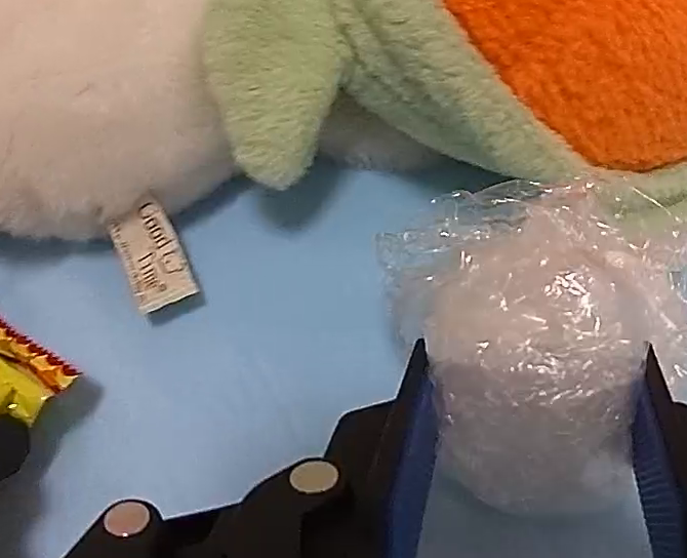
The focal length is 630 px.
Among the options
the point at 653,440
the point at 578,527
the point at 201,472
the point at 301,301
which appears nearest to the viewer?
the point at 653,440

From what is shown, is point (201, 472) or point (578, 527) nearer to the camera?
point (578, 527)

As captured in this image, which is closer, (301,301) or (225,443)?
(225,443)

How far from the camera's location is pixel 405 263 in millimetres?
136

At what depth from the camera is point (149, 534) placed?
7.9 centimetres

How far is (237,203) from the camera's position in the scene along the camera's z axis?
0.213 meters

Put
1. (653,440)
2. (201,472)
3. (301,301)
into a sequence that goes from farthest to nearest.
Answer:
(301,301)
(201,472)
(653,440)

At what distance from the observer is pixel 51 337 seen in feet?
0.636

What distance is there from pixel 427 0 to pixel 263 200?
0.302 ft

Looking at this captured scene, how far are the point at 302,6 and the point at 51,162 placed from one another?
0.288ft

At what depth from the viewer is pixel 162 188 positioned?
0.190 m

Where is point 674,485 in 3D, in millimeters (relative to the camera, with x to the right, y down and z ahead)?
(44, 30, 76)

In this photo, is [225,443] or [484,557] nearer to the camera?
[484,557]

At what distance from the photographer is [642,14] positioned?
5.41 inches

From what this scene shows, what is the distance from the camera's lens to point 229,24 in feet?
0.557

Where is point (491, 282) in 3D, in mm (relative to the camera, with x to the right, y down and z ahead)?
(28, 1, 118)

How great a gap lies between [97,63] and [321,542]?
0.146m

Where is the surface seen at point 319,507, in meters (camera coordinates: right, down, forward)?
(-0.005, 0.030, 0.081)

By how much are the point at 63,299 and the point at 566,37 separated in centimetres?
17.6

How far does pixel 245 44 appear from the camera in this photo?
0.169 metres

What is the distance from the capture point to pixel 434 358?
0.116 m

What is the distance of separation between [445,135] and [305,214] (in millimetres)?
57
